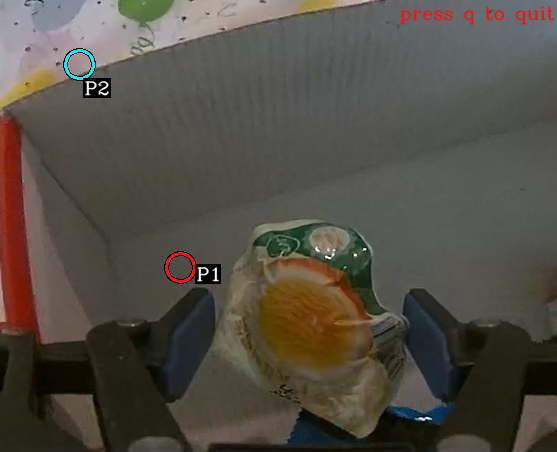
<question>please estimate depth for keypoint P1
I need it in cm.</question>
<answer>Maybe 22.8 centimetres.</answer>
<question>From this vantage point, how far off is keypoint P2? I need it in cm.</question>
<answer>It's 27.2 centimetres away.</answer>
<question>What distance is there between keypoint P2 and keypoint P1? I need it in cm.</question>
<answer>Straight line: 13.6 centimetres.</answer>
